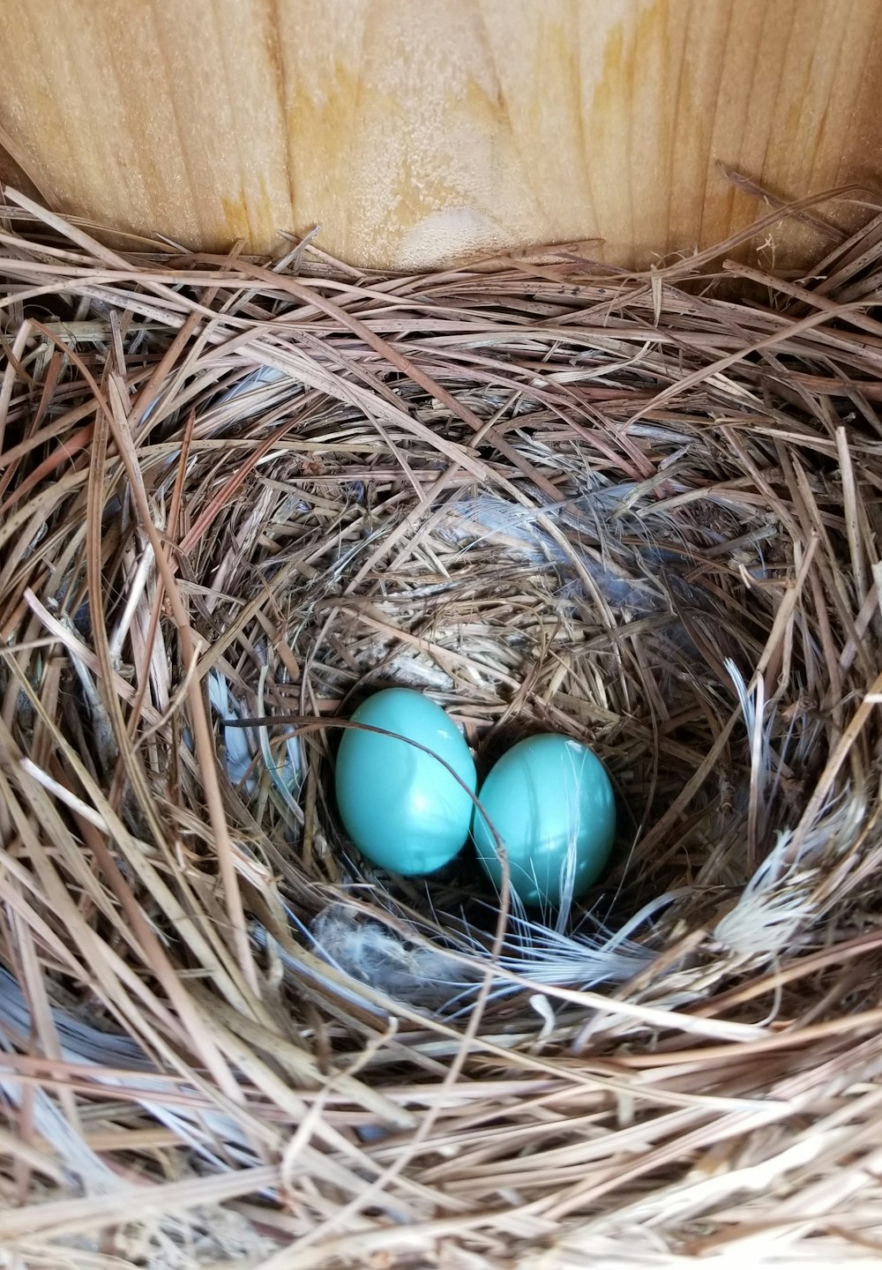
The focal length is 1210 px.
> Quick check: width of the turquoise egg near x=404, y=784? (in cm) Answer in a sentence.
A grasp on the turquoise egg near x=404, y=784 requires a jaw opening of about 1.5 centimetres.
> Please tell me the depth of the turquoise egg near x=404, y=784 as seen from the camera. (in cm) Answer in a sentence.
The turquoise egg near x=404, y=784 lies at roughly 12.8 centimetres from the camera.
